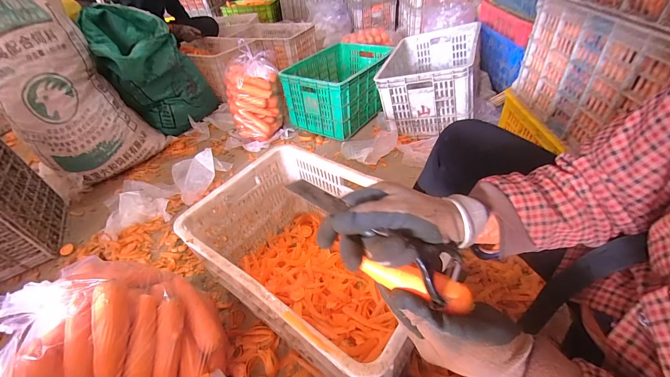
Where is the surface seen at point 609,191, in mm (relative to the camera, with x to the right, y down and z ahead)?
(279, 3, 292)

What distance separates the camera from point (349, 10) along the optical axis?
236.7 cm

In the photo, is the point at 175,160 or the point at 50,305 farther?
the point at 175,160

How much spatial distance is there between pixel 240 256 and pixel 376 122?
2.832 feet

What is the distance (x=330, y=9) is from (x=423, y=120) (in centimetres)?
186.1

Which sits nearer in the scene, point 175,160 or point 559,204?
point 559,204

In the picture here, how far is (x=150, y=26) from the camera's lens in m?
1.32

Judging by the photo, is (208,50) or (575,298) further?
(208,50)

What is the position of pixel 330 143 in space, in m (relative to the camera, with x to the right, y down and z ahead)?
(-0.018, -0.198, 1.257)

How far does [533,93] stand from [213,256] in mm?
883

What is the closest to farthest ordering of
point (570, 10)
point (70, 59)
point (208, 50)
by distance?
point (570, 10)
point (70, 59)
point (208, 50)

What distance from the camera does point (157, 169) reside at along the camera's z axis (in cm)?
125.3

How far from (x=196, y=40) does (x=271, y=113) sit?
1010 millimetres

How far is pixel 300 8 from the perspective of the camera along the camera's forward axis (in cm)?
249.7

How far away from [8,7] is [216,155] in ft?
2.50

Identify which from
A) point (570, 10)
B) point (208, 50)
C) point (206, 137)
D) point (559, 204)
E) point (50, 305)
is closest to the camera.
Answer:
point (559, 204)

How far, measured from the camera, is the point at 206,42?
1.88 metres

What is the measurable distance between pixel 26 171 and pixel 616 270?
154.9 cm

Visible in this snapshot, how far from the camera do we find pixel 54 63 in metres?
0.99

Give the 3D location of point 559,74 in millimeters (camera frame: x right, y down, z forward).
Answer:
(526, -268, 672)

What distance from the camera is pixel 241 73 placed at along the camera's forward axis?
1192 millimetres

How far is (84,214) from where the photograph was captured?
107.8 cm

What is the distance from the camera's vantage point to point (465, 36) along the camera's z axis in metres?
1.29
